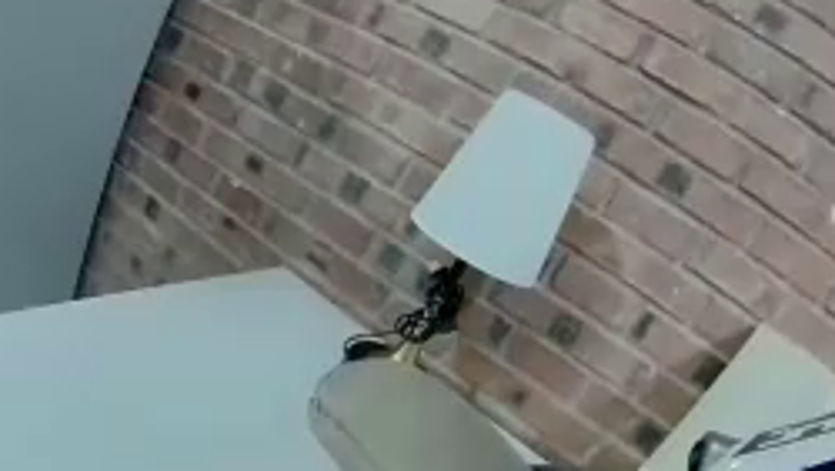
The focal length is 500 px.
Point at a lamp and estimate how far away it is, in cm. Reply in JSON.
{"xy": [495, 212], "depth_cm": 51.2}
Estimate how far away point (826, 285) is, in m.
0.537
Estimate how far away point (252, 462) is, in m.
0.421
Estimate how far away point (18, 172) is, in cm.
65.7
